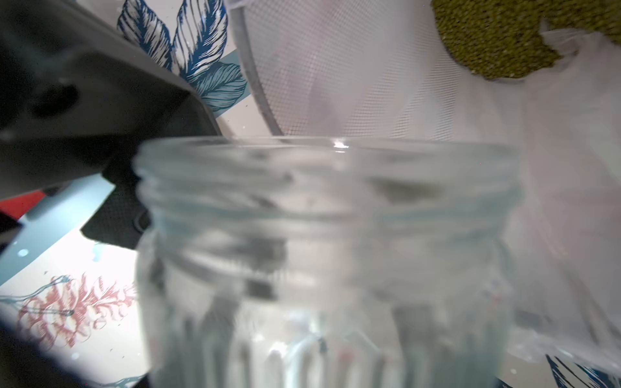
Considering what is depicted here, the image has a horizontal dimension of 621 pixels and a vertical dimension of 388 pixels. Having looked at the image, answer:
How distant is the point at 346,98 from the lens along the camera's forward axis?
0.234 meters

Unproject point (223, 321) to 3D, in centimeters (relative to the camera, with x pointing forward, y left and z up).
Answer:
(13.3, 5.3, -7.5)

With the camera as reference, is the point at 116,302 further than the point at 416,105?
Yes

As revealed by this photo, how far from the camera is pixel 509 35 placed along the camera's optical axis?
8.81 inches

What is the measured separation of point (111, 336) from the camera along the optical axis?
1.281 ft

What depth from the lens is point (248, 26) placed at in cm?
14.7

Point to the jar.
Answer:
(323, 234)

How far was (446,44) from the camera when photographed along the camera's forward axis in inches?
10.68

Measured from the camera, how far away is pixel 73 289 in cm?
36.6

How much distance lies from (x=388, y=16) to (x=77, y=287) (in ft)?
1.951

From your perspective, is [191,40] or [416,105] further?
[191,40]

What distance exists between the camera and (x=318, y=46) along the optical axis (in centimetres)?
19.7

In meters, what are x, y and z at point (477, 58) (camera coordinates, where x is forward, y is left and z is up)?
(0.257, -0.199, 0.145)

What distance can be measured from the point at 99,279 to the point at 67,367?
13.9 centimetres

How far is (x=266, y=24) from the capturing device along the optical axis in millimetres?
155

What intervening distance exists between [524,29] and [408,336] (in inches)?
11.52

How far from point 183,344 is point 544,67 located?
1.249ft

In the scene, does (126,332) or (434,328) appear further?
(126,332)
